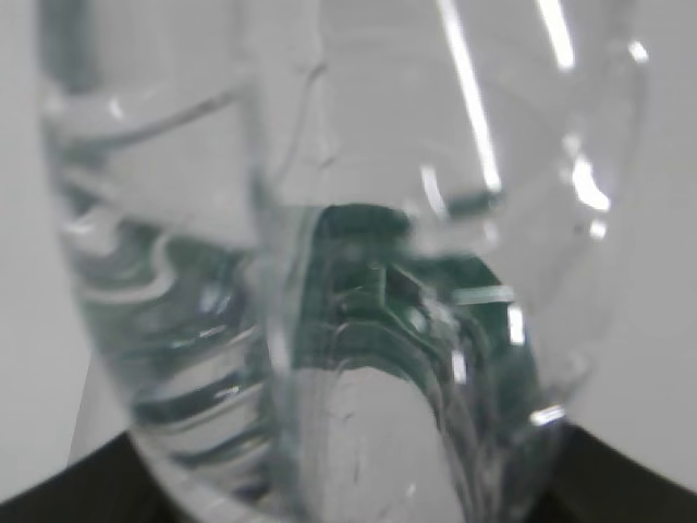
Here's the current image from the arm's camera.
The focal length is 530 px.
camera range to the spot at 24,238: 41.6 centimetres
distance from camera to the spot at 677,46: 33.9 centimetres
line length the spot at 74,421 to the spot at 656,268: 46.6 centimetres
